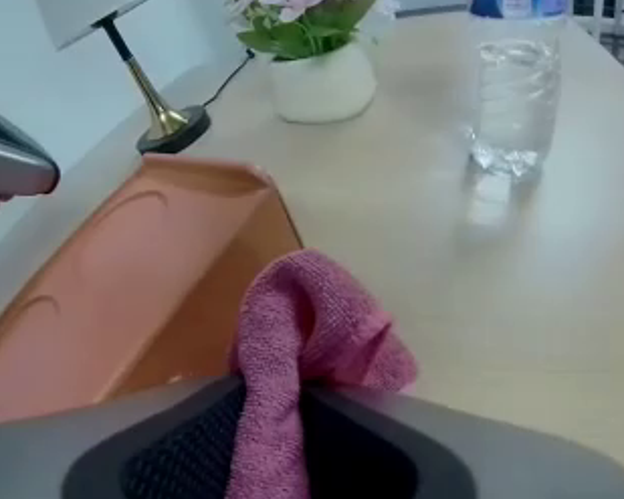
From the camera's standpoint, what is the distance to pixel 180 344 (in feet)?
0.446

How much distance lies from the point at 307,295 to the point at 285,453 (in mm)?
53

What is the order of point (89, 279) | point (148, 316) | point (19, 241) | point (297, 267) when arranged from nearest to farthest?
point (297, 267) → point (148, 316) → point (89, 279) → point (19, 241)

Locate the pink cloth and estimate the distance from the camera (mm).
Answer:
(291, 362), 101 mm

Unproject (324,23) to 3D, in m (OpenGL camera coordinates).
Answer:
(0.016, 0.219, -0.250)

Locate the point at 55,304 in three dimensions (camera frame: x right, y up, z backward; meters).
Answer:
(-0.161, -0.038, -0.153)

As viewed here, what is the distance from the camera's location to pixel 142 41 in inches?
26.00

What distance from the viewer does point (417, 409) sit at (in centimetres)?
8.2

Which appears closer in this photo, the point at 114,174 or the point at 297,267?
the point at 297,267

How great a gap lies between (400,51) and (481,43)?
33.5 centimetres

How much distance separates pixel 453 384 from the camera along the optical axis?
5.72 inches

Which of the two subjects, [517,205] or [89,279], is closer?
[89,279]

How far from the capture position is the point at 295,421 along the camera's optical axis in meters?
0.095

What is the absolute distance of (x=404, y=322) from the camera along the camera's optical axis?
17.4 cm

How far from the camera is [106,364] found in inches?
4.56

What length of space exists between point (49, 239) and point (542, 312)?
574mm

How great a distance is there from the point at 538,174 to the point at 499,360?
0.509 ft

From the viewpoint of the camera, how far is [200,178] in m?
0.193
